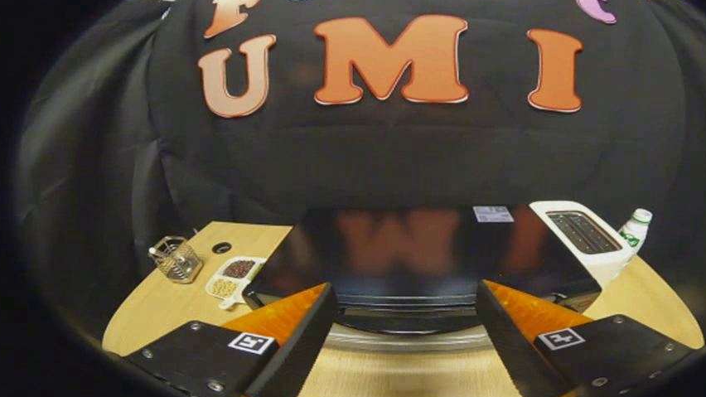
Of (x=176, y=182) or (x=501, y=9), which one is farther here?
(x=176, y=182)

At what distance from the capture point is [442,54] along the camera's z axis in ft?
1.769

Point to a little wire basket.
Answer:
[176, 259]

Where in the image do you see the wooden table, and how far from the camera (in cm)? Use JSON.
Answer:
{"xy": [398, 391], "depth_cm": 26.0}

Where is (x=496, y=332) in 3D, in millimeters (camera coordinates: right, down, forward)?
(67, 77, 104)

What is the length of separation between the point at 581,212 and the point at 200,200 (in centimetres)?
119.4

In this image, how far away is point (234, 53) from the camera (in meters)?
0.654

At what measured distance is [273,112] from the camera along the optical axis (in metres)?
0.718

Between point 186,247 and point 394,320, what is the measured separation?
0.547 metres

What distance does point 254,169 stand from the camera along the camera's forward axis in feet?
2.720

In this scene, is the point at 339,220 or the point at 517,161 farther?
the point at 517,161

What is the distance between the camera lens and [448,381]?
26.0 cm

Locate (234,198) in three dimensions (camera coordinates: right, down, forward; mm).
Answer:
(-432, 1, 918)

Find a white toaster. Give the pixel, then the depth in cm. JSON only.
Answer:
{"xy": [585, 238], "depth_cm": 30.8}

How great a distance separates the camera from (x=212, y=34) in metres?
0.634

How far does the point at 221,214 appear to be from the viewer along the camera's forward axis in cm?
96.9

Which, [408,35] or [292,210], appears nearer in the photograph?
[408,35]

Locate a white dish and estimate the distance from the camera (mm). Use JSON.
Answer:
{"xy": [233, 277], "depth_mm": 526}

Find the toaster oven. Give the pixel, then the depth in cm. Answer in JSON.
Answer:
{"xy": [398, 250], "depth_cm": 30.7}

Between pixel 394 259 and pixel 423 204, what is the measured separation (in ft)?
1.545

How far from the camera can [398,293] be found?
0.237m

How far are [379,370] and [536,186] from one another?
25.81 inches

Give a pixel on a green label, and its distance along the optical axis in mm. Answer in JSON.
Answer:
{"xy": [635, 227], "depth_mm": 270}
